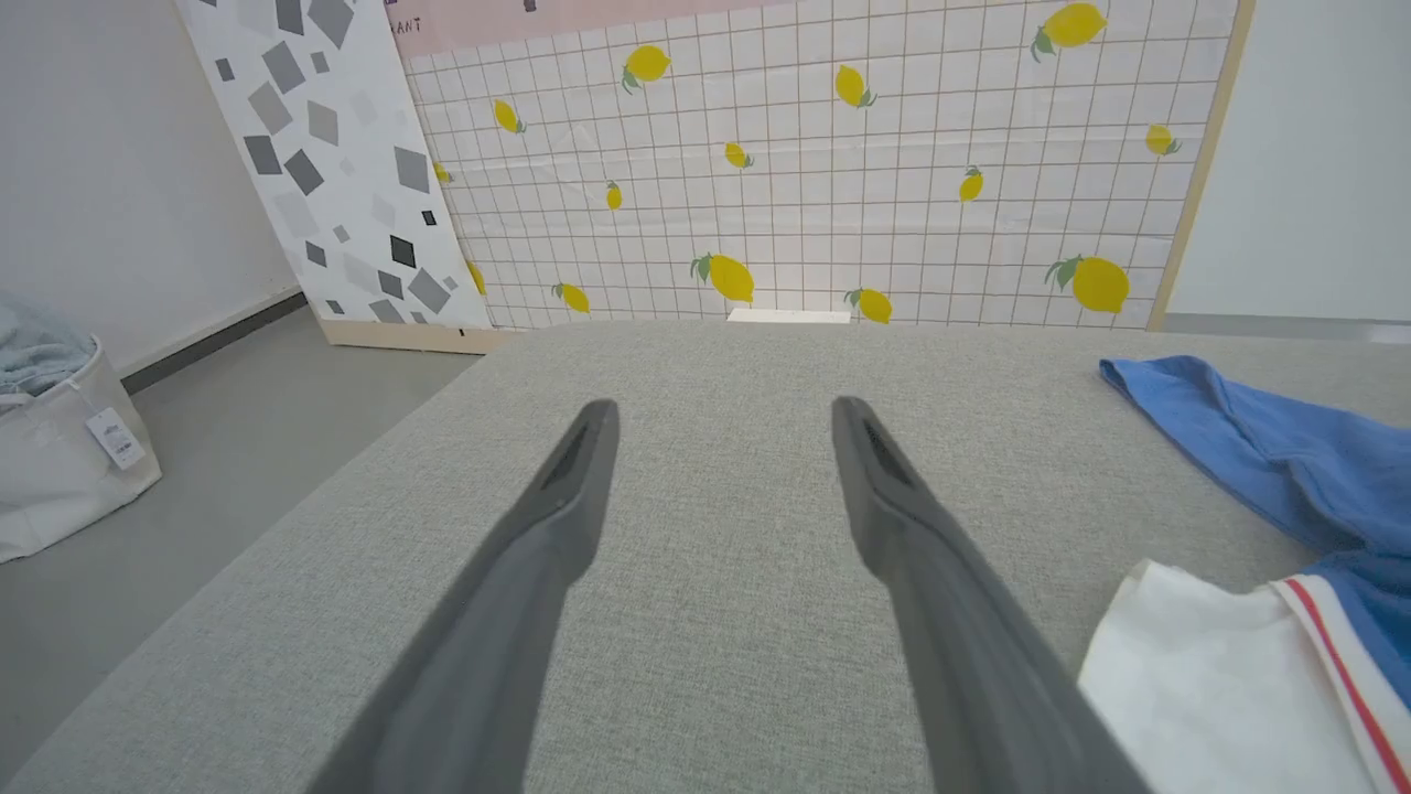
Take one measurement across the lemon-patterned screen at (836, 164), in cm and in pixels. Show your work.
Physical span: about 123.4 cm
Edges: (438, 164), (1195, 164)
Apparent span = 1195 - 438 = 757 px
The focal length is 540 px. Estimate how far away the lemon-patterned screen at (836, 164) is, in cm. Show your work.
Depth = focal length * physical span / apparent span = 540 * 123.4 / 757 = 88.0 cm
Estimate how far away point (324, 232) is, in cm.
122.0
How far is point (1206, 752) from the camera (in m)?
0.155
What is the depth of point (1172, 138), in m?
0.687
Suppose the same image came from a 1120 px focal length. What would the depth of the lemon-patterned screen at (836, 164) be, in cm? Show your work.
Depth = focal length * physical span / apparent span = 1120 * 123.4 / 757 = 182.6 cm
